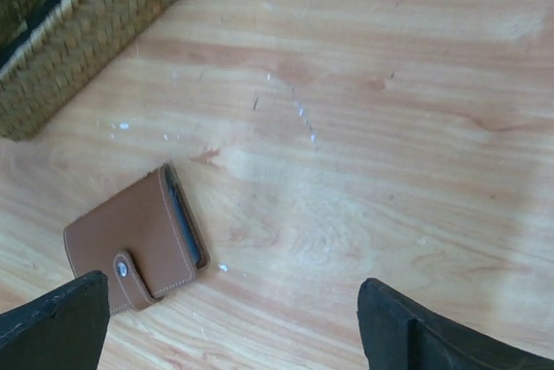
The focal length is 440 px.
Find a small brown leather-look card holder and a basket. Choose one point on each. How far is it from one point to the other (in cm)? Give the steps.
Small brown leather-look card holder: pixel (134, 240), depth ≈ 29.6 cm
Basket: pixel (43, 39), depth ≈ 26.4 cm
Gap in the image plane ≈ 13.1 cm
Depth gap = 29.6 - 26.4 = 3.2 cm
Total distance = √(gap in the image plane² + depth gap²) = √(13.1² + 3.2²) = 13.5 cm
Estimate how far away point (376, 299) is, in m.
0.124
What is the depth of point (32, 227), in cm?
37.1
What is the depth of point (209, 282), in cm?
29.0
